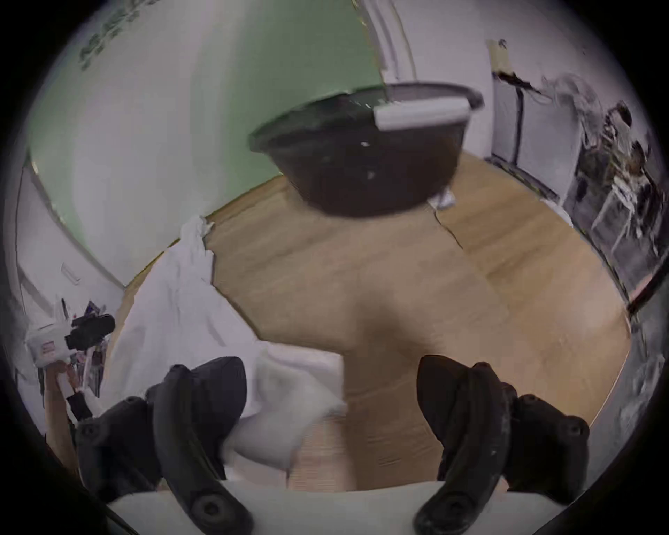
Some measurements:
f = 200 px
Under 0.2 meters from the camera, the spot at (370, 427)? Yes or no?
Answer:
yes
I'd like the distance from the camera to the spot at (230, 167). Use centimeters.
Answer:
roughly 42.1 centimeters
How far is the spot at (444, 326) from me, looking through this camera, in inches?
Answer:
roughly 6.2 inches
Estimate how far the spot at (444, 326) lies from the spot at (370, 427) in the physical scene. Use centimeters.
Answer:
roughly 11.0 centimeters
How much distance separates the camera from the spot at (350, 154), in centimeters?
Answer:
roughly 16.7 centimeters
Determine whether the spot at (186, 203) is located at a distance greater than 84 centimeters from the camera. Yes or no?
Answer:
no
